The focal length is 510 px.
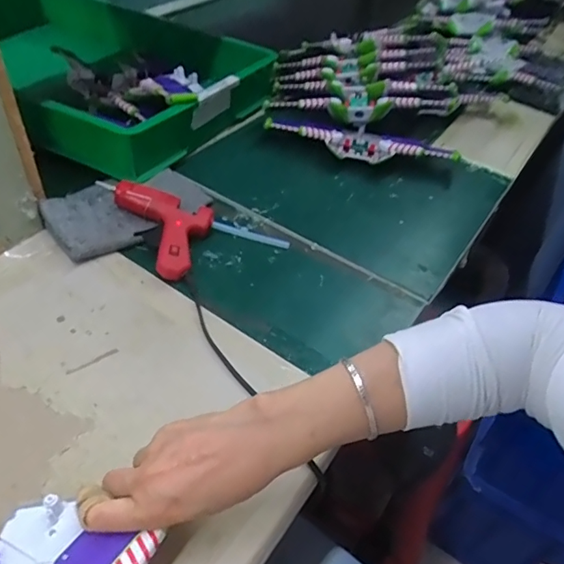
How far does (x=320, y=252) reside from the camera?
2.013 feet

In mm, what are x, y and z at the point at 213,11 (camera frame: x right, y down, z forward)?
(-155, -611, 1147)

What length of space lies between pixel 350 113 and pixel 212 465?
1.976 ft

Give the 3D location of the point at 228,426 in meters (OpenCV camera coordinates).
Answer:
(-0.035, 0.096, 0.339)

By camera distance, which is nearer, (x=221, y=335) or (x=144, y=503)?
(x=144, y=503)

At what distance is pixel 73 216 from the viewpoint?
0.581 m

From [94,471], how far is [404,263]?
404 mm

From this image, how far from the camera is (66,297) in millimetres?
528

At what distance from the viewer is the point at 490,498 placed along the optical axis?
34.24 inches

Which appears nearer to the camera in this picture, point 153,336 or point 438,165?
point 153,336

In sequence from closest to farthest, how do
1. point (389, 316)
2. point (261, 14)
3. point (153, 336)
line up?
point (153, 336), point (389, 316), point (261, 14)

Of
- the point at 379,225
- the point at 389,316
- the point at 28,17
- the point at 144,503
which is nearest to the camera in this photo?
the point at 144,503

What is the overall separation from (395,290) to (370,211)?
0.154m

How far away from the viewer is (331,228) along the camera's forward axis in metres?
0.654

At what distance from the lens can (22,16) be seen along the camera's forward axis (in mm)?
1017

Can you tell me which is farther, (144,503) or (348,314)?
(348,314)

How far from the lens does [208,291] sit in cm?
55.2

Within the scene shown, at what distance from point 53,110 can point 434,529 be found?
1015 mm

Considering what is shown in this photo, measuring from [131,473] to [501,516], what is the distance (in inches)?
30.35

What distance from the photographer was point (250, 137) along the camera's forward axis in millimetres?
735

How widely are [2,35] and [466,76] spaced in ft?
3.060

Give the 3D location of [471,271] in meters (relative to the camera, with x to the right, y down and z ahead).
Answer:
(0.465, -0.026, 1.245)

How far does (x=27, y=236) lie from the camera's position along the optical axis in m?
0.567
